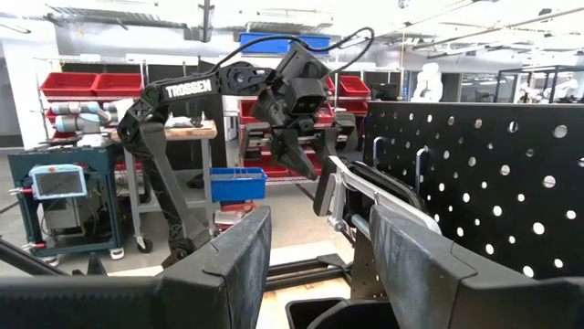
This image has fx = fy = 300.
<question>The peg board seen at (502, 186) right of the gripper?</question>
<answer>yes</answer>
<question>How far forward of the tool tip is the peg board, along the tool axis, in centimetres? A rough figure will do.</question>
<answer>8 centimetres</answer>
